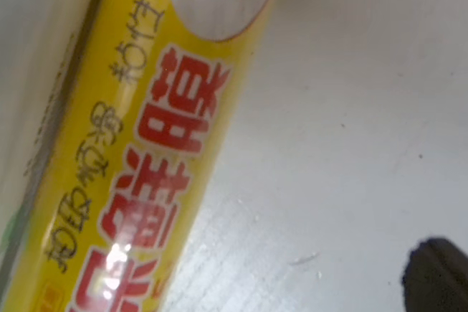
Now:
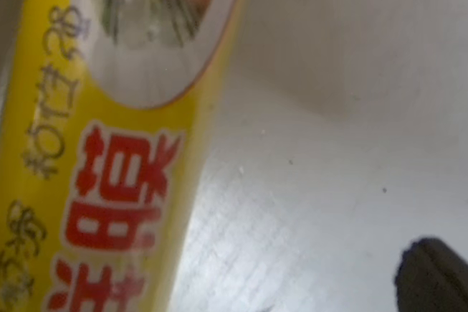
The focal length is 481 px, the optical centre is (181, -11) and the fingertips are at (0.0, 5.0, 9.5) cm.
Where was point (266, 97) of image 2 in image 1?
[318, 66]
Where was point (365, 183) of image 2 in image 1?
[404, 149]
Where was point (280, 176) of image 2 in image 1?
[331, 137]
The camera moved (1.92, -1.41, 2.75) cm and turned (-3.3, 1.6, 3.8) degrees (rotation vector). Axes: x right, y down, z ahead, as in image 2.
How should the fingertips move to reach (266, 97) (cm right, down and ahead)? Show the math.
In image 1: (318, 66)
Lens distortion: small
Corrected for the turn = (318, 66) rotated by (3.3, -1.6, -3.8) degrees = (307, 29)
Parallax in y = 29 - 97 = -68 px
Pixels from centre = 29 - (-11) = 40 px
Depth = (focal length * move down - pixels from centre * move ahead) / parallax = (481 * (-1.41) - 40 * 2.75) / (-68) = (-678.21 - 110) / (-68) = -788.21 / (-68) = 11.6 cm
Right of the camera = (x - centre x) * depth / focal length = (266 - 181) * 11.6 / 481 = 2.0 cm
Down from the camera = (y - centre y) * depth / focal length = (97 - (-11)) * 11.6 / 481 = 2.6 cm
Offset = (right, down, depth) - fingertips = (2.0, 2.6, 11.6) - (0.0, 5.0, 9.5) = (2.0, -2.4, 2.1) cm
If I closed now, would that point be between the fingertips? no
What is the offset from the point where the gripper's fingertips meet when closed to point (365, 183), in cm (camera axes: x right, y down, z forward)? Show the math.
In image 1: (404, 149)
Lens distortion: small
Corrected for the turn = (404, 149) rotated by (3.3, -1.6, -3.8) degrees = (393, 103)
Parallax in y = 103 - 183 = -80 px
Pixels from centre = 103 - (-11) = 114 px
Depth = (focal length * move down - pixels from centre * move ahead) / parallax = (481 * (-1.41) - 114 * 2.75) / (-80) = (-678.21 - 313.5) / (-80) = -991.71 / (-80) = 12.4 cm
Right of the camera ≈ 4.7 cm
Down from the camera ≈ 4.7 cm
Offset = (right, down, depth) - fingertips = (4.7, 4.7, 12.4) - (0.0, 5.0, 9.5) = (4.7, -0.3, 2.9) cm
If I closed now, would that point be between the fingertips? no
